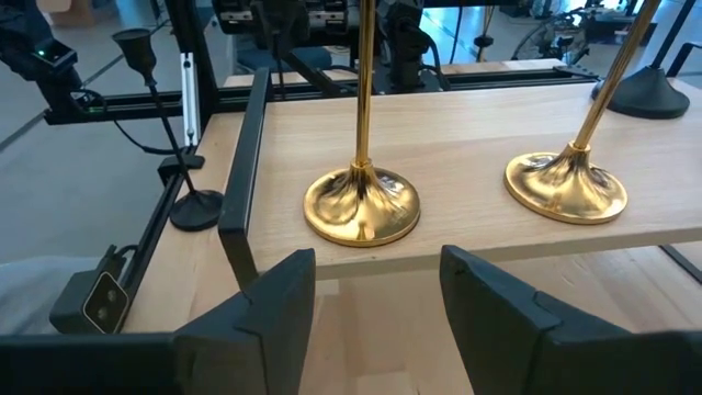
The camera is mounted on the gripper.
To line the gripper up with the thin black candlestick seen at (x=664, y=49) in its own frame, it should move 28 centimeters to the right and 7 centimeters up.
